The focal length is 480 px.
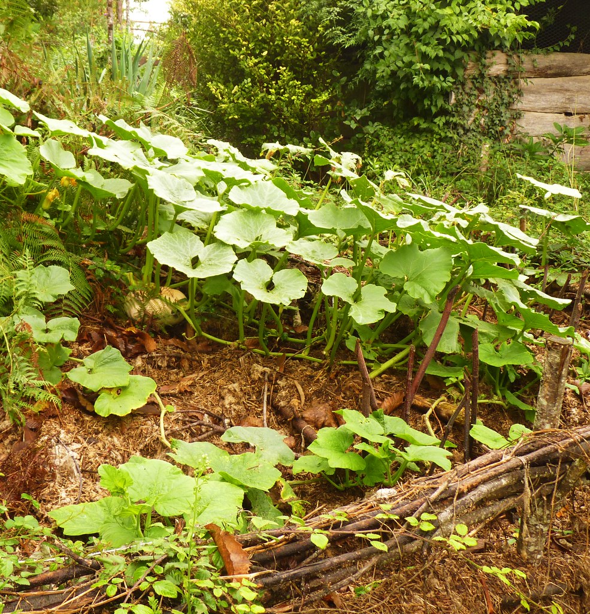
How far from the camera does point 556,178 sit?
5.12m

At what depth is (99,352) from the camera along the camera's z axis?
66.7 inches

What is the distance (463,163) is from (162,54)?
3.44 meters

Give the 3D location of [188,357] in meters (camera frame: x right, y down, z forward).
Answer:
(-0.45, 0.21, 2.02)

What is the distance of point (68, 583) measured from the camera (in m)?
0.89

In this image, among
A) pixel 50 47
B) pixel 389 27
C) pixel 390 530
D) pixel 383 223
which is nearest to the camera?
pixel 390 530

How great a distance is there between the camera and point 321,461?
141cm

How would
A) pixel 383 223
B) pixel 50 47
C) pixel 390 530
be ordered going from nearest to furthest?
pixel 390 530
pixel 383 223
pixel 50 47

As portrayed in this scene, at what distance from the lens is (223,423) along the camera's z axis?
1.73m

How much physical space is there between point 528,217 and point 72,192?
3.07m

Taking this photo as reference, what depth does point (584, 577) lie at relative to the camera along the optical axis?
1.16 meters

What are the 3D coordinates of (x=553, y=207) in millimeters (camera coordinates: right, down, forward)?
(2006, -770, 3768)

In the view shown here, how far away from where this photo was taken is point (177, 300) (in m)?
2.10

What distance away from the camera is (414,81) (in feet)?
17.3

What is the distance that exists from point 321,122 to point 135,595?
625 cm

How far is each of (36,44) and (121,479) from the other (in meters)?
2.99

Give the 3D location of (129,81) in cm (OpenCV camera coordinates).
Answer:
(-110, -149, 322)

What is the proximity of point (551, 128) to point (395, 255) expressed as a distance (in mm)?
5348

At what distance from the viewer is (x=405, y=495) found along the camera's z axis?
1140mm

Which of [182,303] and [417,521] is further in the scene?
[182,303]

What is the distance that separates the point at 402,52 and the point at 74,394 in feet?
17.3

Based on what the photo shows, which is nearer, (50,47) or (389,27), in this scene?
(50,47)

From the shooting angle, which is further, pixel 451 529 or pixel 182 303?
pixel 182 303
